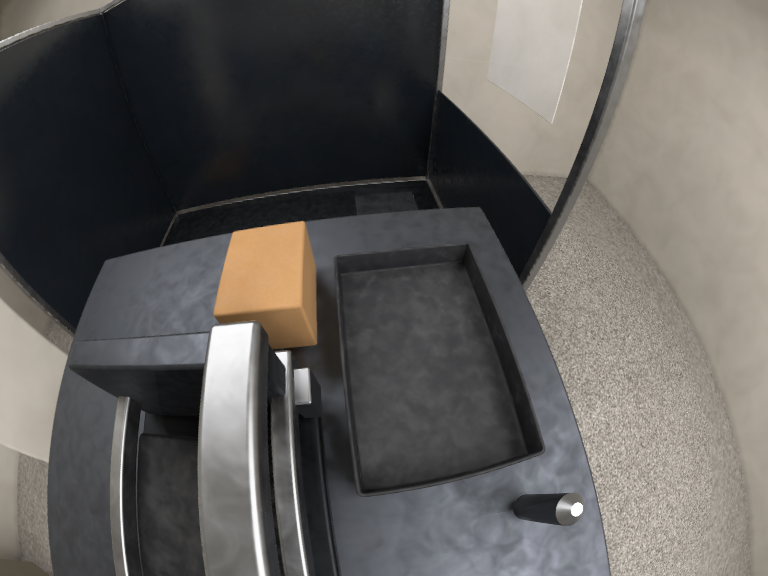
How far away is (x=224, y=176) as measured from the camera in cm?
214.5

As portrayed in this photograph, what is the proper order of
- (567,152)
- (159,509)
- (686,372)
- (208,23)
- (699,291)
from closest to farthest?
(159,509)
(208,23)
(686,372)
(699,291)
(567,152)

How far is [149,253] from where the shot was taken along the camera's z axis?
910 millimetres

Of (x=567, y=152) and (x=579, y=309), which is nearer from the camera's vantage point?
(x=579, y=309)

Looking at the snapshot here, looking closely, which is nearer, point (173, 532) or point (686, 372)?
point (173, 532)

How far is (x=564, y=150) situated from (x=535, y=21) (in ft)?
7.91

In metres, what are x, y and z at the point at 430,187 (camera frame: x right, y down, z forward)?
(0.396, -0.857, 2.432)

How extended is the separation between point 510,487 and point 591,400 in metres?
1.40

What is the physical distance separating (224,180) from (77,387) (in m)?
2.06

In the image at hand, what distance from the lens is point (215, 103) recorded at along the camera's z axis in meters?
1.64

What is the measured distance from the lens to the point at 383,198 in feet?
4.76

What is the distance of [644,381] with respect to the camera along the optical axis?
1.47m

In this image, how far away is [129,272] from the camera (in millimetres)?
853

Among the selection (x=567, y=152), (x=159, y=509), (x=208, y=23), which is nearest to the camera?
(x=159, y=509)

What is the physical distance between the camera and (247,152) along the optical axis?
2028 mm

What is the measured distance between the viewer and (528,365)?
26.59 inches

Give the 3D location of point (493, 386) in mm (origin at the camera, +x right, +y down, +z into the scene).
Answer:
(256, 230, 641)

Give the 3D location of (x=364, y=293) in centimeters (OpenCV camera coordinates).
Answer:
(-5.2, 1.5, 79.9)

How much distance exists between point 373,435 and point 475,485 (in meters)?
0.25

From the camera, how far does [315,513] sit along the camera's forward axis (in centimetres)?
44.7

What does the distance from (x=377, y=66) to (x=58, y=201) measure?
2185 millimetres

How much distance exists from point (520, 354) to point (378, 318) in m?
0.38

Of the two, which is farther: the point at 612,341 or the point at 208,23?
the point at 612,341
